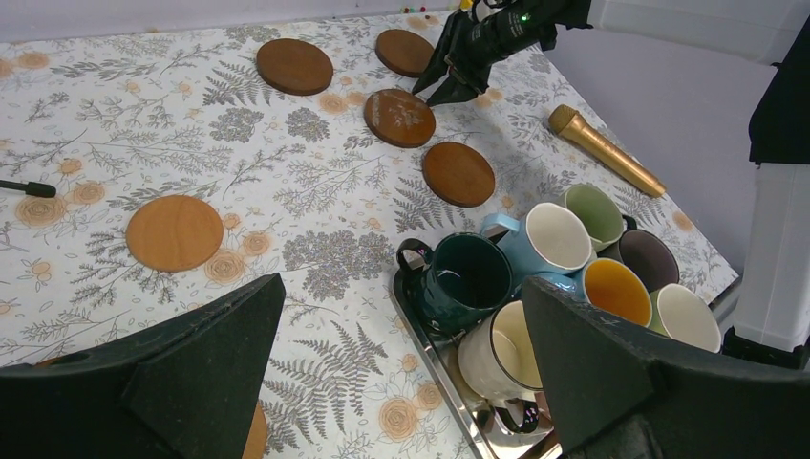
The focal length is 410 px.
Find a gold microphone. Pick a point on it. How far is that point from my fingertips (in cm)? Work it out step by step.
Where the fingertips would meet: pixel (400, 285), depth: about 14.9 cm
Gold microphone: pixel (572, 128), depth: about 69.5 cm
Forward = object depth - fingertip depth = 69.5 - 14.9 = 54.6 cm
Right of the fingertips: about 28.4 cm
Down from the fingertips: about -19.8 cm
Distance = sqrt(forward^2 + right^2 + down^2) = sqrt(54.6^2 + 28.4^2 + (-19.8)^2) = 64.7 cm
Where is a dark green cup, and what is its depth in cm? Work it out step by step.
Location: (462, 255)
Edge pixels: (409, 293), (508, 263)
Apparent size = sqrt((508 - 409)^2 + (293 - 263)^2) = 103 px
True size: about 11.3 cm
Depth = focal length * true size / apparent size = 410 * 11.3 / 103 = 45.0 cm
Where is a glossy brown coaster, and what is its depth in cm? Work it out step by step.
Location: (457, 171)
Edge pixels: (431, 147), (484, 200)
Apparent size = sqrt((484 - 431)^2 + (200 - 147)^2) = 75 px
True size: about 10.8 cm
Depth = focal length * true size / apparent size = 410 * 10.8 / 75 = 59.0 cm
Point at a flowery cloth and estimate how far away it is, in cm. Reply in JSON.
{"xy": [147, 119], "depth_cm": 48.9}
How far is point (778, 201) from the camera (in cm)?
36.7
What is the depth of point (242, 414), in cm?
11.4
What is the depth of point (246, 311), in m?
0.117
